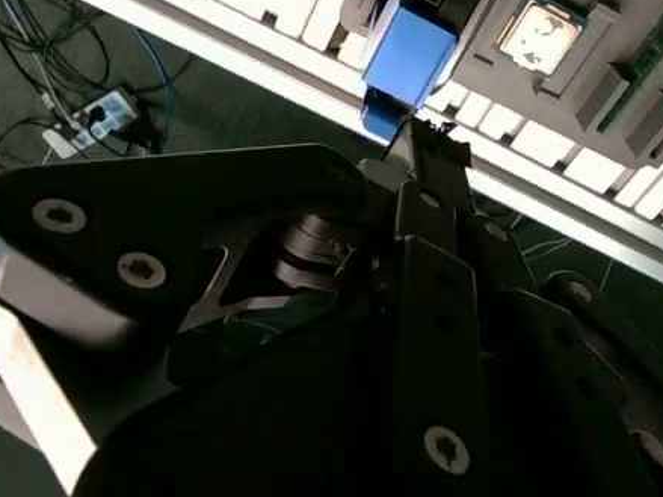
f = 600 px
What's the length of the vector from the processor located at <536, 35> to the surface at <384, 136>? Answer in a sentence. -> Between the processor located at <536, 35> and the surface at <384, 136>, the distance is 16.0 cm.
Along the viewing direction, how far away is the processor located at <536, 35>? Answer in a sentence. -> The camera's distance to the processor located at <536, 35> comes out to 30.0 cm.
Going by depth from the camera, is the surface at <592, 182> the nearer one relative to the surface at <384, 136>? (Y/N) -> N
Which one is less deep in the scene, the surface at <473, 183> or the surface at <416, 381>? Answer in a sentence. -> Measured from the camera, the closer of the surface at <473, 183> and the surface at <416, 381> is the surface at <416, 381>.
